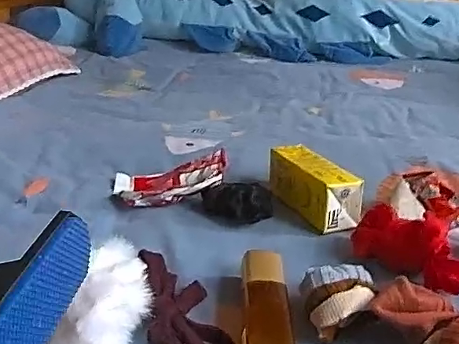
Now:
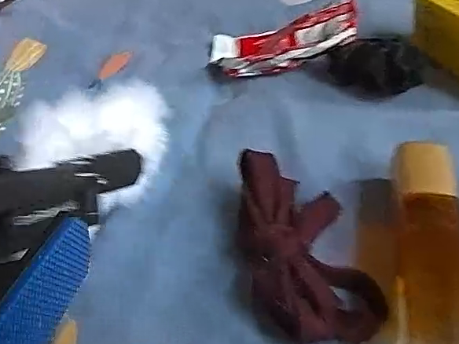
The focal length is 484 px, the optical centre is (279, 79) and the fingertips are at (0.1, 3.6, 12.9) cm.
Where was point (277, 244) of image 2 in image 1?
[163, 308]
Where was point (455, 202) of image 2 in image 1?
[282, 286]
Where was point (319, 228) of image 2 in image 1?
[191, 305]
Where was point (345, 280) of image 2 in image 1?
[209, 335]
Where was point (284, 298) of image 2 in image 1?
[167, 339]
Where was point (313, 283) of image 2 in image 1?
[187, 333]
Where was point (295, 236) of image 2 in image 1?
[175, 305]
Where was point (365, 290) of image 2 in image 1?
[222, 341]
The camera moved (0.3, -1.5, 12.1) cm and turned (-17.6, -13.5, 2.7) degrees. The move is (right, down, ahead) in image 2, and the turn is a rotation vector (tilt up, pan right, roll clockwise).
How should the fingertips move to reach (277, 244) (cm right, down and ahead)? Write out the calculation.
In image 1: (163, 308)
Lens distortion: too large to triangulate
Depth by eye ~ 20.0 cm
Right of the camera ~ -0.1 cm
Down from the camera ~ 7.1 cm
From the fingertips = (right, down, depth) - fingertips = (-0.1, 7.1, 20.0) - (0.1, 3.6, 12.9) = (-0.2, 3.5, 7.1) cm
Would the fingertips close on that exact spot? no
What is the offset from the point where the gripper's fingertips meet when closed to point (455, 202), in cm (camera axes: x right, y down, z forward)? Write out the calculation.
In image 1: (282, 286)
Lens distortion: too large to triangulate
Depth by eye ~ 20.3 cm
Right of the camera ~ 7.9 cm
Down from the camera ~ 5.6 cm
From the fingertips = (right, down, depth) - fingertips = (7.9, 5.6, 20.3) - (0.1, 3.6, 12.9) = (7.8, 2.0, 7.4) cm
Would the fingertips close on that exact spot? no
